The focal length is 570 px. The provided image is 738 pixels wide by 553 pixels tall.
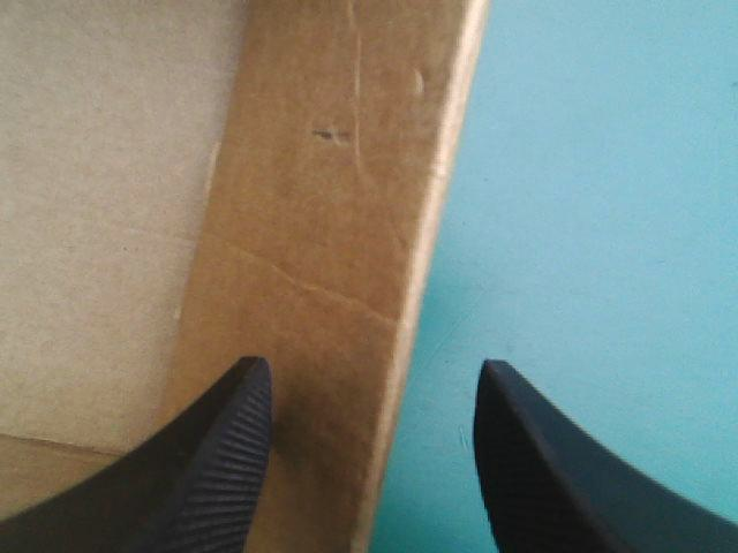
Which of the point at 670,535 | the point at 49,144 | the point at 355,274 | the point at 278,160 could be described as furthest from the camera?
the point at 49,144

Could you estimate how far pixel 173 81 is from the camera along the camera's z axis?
198mm

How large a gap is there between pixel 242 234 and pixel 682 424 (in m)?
0.173

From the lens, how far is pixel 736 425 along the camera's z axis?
212mm

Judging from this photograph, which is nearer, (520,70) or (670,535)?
(670,535)

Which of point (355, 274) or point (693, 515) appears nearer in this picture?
point (693, 515)

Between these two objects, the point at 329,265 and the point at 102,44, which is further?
the point at 102,44

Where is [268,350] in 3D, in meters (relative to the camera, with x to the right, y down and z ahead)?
(-0.025, 0.025, 0.141)

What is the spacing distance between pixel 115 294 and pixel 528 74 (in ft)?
0.541

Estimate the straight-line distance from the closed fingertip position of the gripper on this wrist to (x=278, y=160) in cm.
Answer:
6.8

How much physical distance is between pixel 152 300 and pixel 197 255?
0.024 meters

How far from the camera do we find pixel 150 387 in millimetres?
208

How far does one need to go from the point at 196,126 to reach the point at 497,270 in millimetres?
118

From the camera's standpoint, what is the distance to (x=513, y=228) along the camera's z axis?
20.5 cm

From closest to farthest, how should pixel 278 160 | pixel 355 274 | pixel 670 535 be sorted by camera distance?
pixel 670 535 < pixel 355 274 < pixel 278 160

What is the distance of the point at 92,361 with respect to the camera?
0.206 m

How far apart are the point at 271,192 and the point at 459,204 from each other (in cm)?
7.8

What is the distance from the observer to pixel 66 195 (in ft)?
0.657

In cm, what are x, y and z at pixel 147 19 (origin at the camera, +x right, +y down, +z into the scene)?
(-7.5, -7.9, 19.7)

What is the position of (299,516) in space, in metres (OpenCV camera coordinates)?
(-0.014, 0.056, 0.120)

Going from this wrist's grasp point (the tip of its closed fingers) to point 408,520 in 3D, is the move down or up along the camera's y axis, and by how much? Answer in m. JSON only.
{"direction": "down", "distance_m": 0.069}

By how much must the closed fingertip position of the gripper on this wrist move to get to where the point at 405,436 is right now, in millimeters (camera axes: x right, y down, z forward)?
(13, 37, 90)

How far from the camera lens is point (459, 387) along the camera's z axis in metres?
0.210

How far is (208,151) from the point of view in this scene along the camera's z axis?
0.657 feet

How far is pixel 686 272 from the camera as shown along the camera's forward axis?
207 millimetres

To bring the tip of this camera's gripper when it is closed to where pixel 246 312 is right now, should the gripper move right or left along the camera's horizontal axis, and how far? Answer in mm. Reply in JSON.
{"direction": "left", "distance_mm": 35}

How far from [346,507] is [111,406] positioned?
0.134 meters
